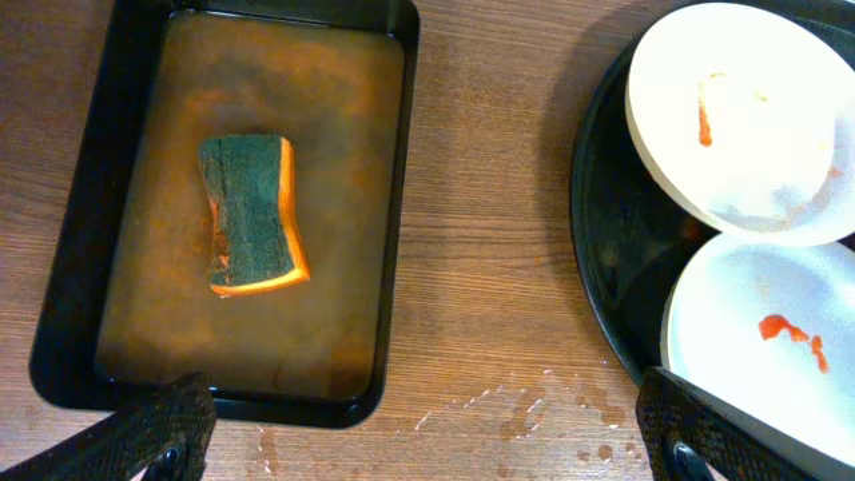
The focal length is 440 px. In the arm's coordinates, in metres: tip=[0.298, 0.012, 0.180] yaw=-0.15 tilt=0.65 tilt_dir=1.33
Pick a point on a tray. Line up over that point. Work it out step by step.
Tray: at (72, 385)
Where the gripper would land: (405, 348)
Gap right in the image ~ -0.186 m
Gap up in the image ~ -0.021 m
Image right, in the arm's axes = (cos(yaw), sin(yaw)) = (cos(-0.15), sin(-0.15)) = (0.989, -0.149)
Image up, in the arm's axes = (-sin(yaw), cos(yaw)) = (0.149, 0.989)
Move = gap right * image right + gap up * image up = -0.186 * (0.989, -0.149) + (-0.021) * (0.149, 0.989) = (-0.187, 0.007) m
New position = tip + move = (0.298, 0.012) + (-0.187, 0.007) = (0.111, 0.019) m
Length of the move = sqrt((-0.187)**2 + 0.007**2) = 0.187 m
Lined up to begin with (within 0.02 m)? 0.187 >= 0.02, so no
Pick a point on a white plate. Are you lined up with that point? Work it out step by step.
White plate: at (746, 281)
Where the gripper would land: (405, 348)
Gap right in the image ~ 0.231 m
Gap up in the image ~ 0.045 m
Image right, in the arm's axes = (cos(yaw), sin(yaw)) = (cos(-0.15), sin(-0.15)) = (0.989, -0.149)
Image up, in the arm's axes = (-sin(yaw), cos(yaw)) = (0.149, 0.989)
Move = gap right * image right + gap up * image up = 0.231 * (0.989, -0.149) + 0.045 * (0.149, 0.989) = (0.235, 0.010) m
New position = tip + move = (0.298, 0.012) + (0.235, 0.010) = (0.533, 0.022) m
Length of the move = sqrt(0.235**2 + 0.010**2) = 0.235 m
Lined up (within 0.02 m)? 0.235 >= 0.02, so no
